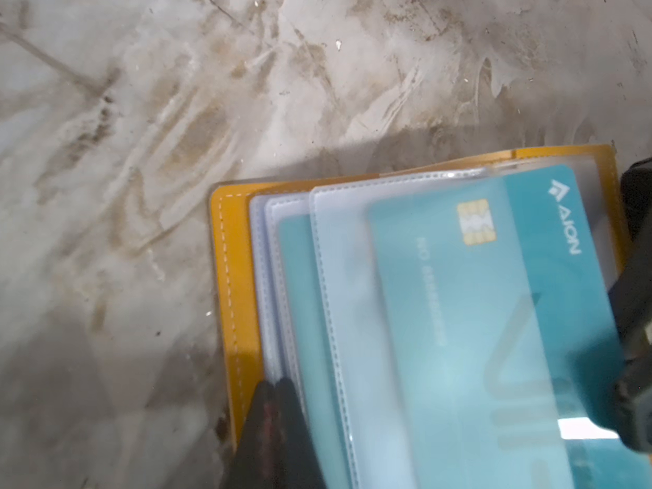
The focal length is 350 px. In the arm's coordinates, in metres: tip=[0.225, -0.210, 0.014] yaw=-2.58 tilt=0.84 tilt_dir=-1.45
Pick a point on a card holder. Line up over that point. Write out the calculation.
Card holder: at (235, 280)
Where the gripper would land: (258, 401)
Error right in the image ≈ -0.010 m
Error up in the image ≈ 0.031 m
Image right, in the arm's axes = (cos(yaw), sin(yaw)) = (cos(-2.58), sin(-2.58)) = (-0.846, -0.533)
Image up, in the arm's axes = (-sin(yaw), cos(yaw)) = (0.533, -0.846)
Move = error right · image right + error up · image up = -0.010 · (-0.846, -0.533) + 0.031 · (0.533, -0.846) = (0.025, -0.021) m
Target = tip + move = (0.225, -0.210) + (0.025, -0.021) = (0.250, -0.231) m
Distance to move = √(0.025² + (-0.021)²) = 0.033 m
Lined up before the move (within 0.02 m)? 0.033 ≥ 0.02, so no
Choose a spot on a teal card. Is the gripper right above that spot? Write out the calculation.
Teal card: at (565, 307)
Where the gripper would land: (258, 401)
Error right in the image ≈ 0.064 m
Error up in the image ≈ 0.023 m
Image right, in the arm's axes = (cos(yaw), sin(yaw)) = (cos(-2.58), sin(-2.58)) = (-0.846, -0.533)
Image up, in the arm's axes = (-sin(yaw), cos(yaw)) = (0.533, -0.846)
Move = error right · image right + error up · image up = 0.064 · (-0.846, -0.533) + 0.023 · (0.533, -0.846) = (-0.042, -0.054) m
Target = tip + move = (0.225, -0.210) + (-0.042, -0.054) = (0.183, -0.264) m
Distance to move = √((-0.042)² + (-0.054)²) = 0.068 m
Lined up (within 0.02 m)? 0.068 ≥ 0.02, so no
